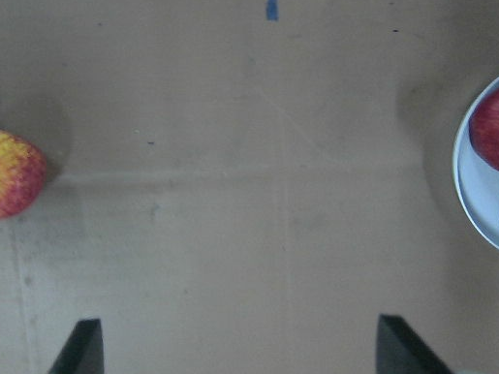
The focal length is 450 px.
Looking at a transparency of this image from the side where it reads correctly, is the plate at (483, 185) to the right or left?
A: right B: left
A
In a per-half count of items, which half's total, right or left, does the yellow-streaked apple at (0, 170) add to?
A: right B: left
B
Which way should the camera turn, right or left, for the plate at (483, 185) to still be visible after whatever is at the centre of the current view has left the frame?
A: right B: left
A
